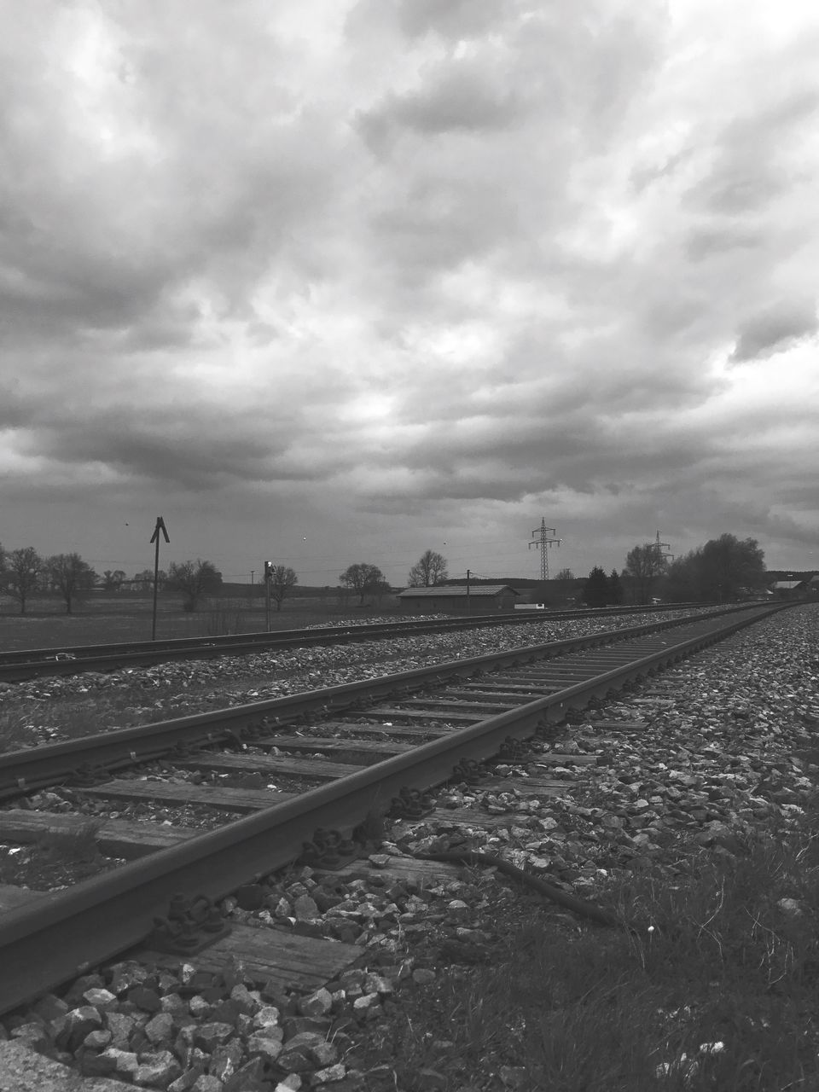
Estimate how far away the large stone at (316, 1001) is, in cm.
267.4
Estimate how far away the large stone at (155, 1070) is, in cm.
233.4
